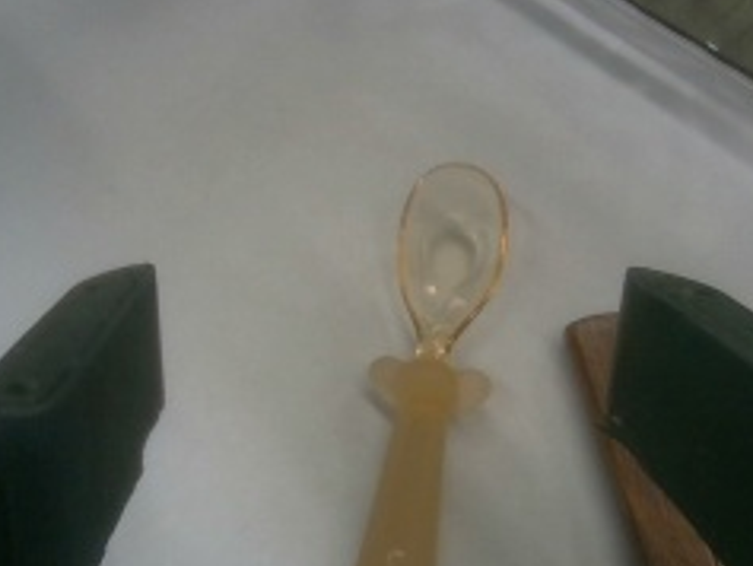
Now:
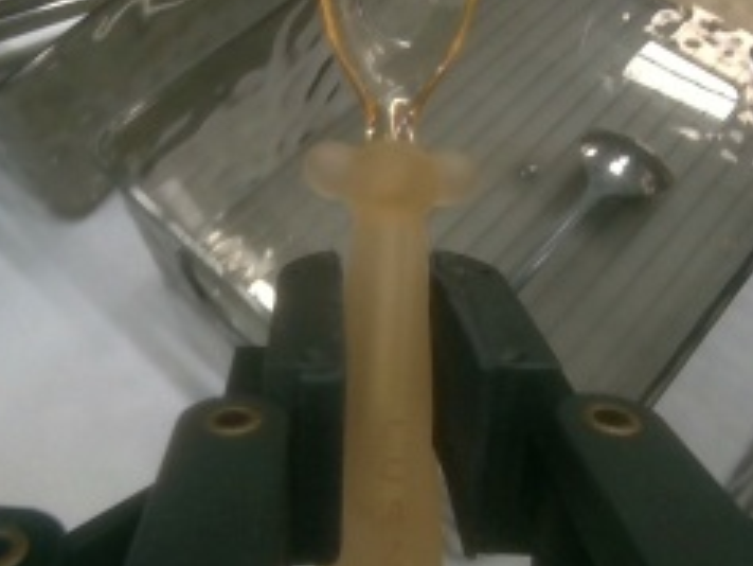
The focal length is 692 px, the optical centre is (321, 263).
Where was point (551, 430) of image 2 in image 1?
on the gripper
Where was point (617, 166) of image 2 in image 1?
out of view
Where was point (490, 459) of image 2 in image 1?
on the gripper
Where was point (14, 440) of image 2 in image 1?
[320, 26]
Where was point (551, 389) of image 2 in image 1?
on the gripper
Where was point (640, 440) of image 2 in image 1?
on the gripper
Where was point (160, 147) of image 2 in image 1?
out of view
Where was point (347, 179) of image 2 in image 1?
moved
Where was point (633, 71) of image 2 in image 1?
out of view
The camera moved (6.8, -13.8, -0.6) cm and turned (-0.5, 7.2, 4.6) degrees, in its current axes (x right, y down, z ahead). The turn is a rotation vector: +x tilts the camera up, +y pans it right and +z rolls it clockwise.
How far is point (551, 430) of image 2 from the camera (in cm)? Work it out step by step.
In image 1: it moves with the camera, so can't triangulate
Estimated depth ≈ 6.9 cm
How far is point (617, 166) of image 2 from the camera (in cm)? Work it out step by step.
In image 1: out of view, so can't triangulate
Estimated depth ≈ 26.2 cm
